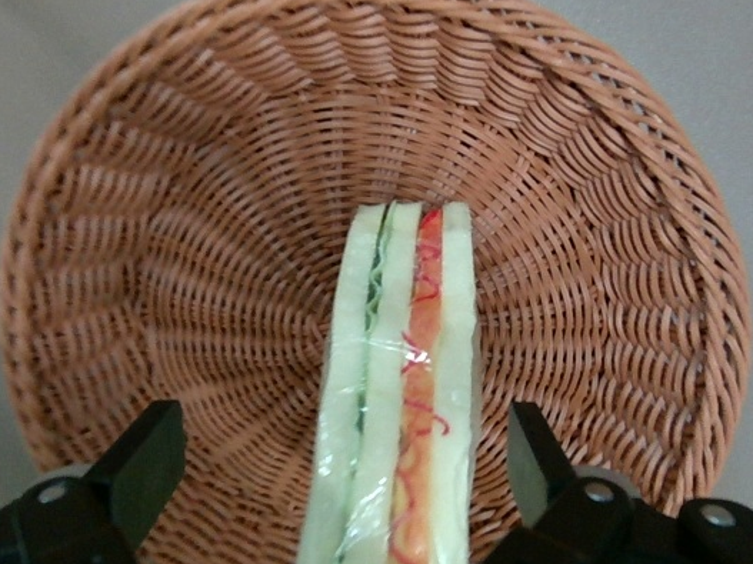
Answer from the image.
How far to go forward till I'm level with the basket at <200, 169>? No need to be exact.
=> 10 centimeters
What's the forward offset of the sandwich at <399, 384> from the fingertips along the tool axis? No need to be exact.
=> 2 centimeters
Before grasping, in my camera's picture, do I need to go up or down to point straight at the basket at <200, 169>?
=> Up
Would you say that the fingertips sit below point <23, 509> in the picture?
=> No
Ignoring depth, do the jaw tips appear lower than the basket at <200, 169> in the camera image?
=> Yes
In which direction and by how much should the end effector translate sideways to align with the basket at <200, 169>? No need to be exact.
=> 7 centimeters to the left
